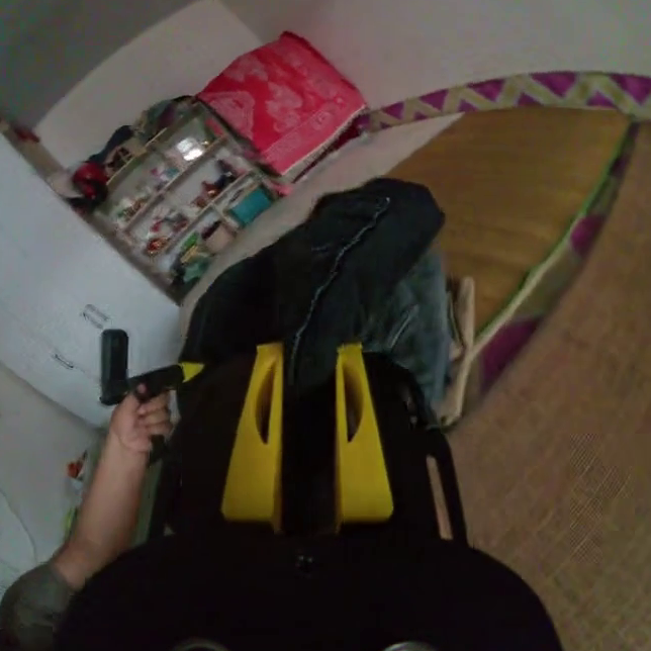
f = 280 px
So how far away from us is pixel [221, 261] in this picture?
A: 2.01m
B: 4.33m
A
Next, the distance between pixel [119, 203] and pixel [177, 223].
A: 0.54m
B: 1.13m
A
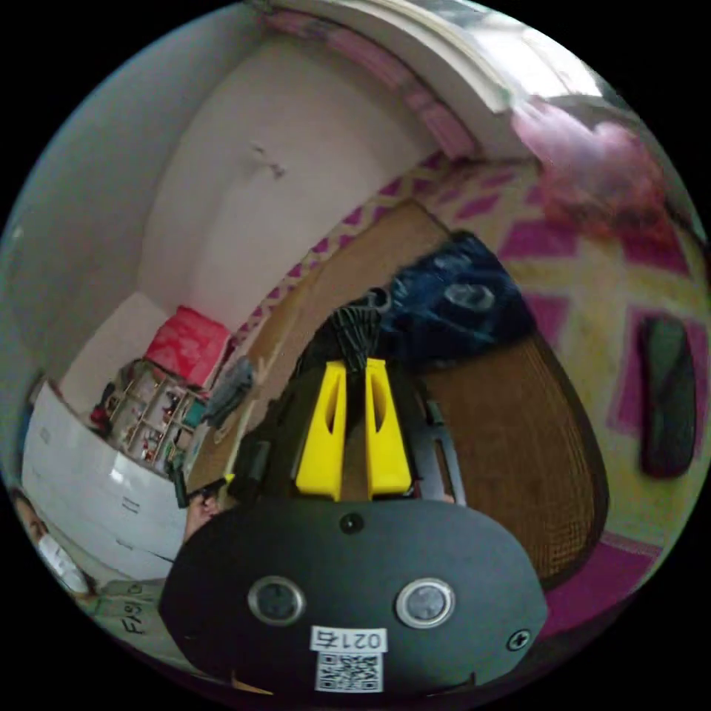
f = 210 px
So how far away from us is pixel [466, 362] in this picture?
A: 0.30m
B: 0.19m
A
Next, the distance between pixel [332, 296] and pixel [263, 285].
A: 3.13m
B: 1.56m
B
